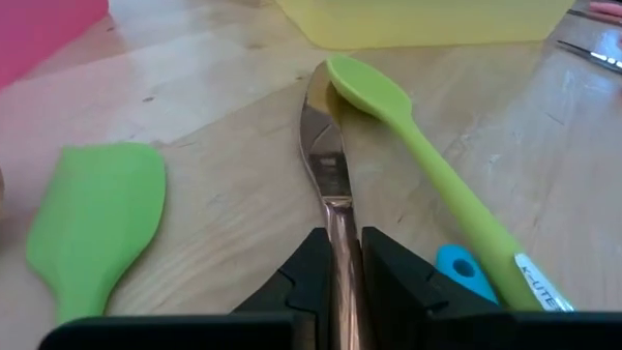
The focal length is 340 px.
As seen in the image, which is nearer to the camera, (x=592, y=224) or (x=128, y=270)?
(x=128, y=270)

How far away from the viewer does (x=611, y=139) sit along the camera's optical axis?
14.6cm

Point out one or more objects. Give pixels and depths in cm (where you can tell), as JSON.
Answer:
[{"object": "table", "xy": [215, 86]}, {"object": "copper knife", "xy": [323, 158], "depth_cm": 11.8}, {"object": "green spoon", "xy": [440, 170], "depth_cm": 11.0}]

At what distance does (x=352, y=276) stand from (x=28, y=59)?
189 millimetres

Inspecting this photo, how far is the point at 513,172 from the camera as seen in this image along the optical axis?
12.4cm

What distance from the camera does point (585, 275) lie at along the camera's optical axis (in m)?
0.09

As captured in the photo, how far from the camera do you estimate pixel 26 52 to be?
0.17 metres

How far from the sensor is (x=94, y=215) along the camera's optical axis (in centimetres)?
9.4

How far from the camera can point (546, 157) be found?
0.435ft

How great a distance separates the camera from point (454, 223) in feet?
0.35

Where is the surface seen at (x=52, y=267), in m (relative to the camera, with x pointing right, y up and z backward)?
(-0.065, -0.023, -0.082)

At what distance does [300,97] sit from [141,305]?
106 mm

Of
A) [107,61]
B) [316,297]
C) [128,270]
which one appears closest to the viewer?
[316,297]

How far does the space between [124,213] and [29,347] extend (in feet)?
0.12

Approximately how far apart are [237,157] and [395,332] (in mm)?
77

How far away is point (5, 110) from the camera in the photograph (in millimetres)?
130

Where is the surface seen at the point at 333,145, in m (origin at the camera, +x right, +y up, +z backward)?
(0.008, 0.011, -0.124)

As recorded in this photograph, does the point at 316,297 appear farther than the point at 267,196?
No
